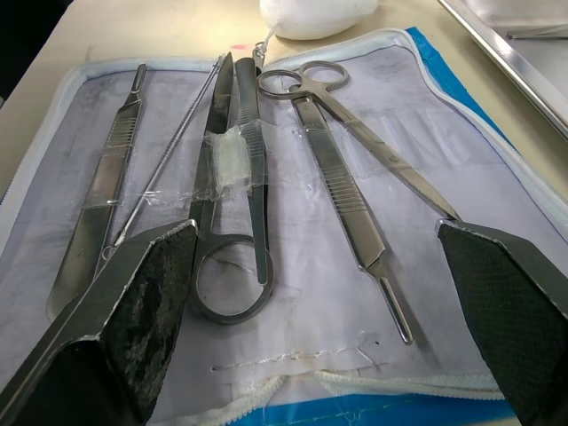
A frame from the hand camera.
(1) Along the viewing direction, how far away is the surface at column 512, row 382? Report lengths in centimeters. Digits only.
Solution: 6.7
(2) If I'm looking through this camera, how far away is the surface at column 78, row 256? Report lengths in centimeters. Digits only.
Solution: 9.8
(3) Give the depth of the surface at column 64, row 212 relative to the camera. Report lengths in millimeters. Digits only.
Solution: 109
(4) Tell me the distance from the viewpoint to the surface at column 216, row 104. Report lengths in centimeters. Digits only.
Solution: 14.3
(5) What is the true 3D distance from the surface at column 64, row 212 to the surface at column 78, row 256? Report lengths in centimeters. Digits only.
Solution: 2.0
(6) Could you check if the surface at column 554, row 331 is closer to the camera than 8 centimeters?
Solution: yes
